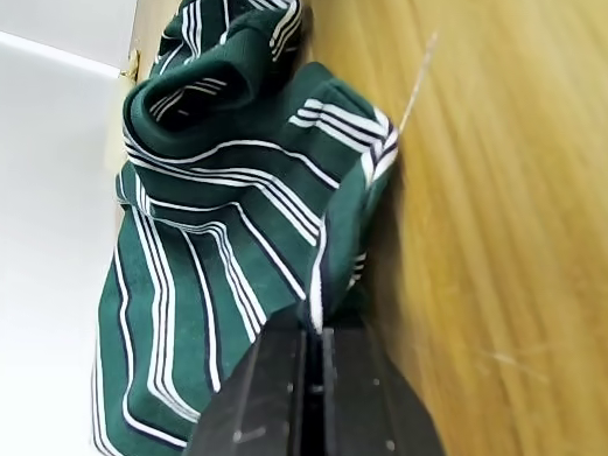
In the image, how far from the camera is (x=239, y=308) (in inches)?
5.44

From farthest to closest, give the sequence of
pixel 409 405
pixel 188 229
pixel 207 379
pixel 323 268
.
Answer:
pixel 188 229
pixel 207 379
pixel 323 268
pixel 409 405

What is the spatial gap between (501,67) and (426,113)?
0.070 ft

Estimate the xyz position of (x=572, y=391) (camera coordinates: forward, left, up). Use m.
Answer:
(0.068, -0.054, -0.033)

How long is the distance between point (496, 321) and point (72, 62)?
3.569 feet

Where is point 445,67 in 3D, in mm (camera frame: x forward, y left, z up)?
(107, -40, 46)

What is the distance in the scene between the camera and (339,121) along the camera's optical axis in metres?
0.121

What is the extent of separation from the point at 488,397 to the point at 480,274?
0.094 feet

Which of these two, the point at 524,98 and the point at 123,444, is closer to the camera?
the point at 524,98

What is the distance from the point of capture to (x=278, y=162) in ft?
0.472

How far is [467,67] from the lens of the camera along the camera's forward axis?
10.1 cm

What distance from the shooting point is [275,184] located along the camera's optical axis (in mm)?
144

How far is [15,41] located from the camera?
846 millimetres

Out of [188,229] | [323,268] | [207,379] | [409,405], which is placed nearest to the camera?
[409,405]

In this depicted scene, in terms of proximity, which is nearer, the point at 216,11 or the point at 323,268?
the point at 323,268

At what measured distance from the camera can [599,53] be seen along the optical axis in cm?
7.6

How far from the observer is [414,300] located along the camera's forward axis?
0.320 ft

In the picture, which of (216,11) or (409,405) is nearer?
(409,405)

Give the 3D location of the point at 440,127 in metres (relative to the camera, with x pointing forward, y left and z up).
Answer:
(0.104, -0.039, 0.028)

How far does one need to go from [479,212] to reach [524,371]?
0.038 m

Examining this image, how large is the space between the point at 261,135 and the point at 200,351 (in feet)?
0.294

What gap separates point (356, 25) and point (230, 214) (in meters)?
0.091

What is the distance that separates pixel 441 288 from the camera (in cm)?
9.2
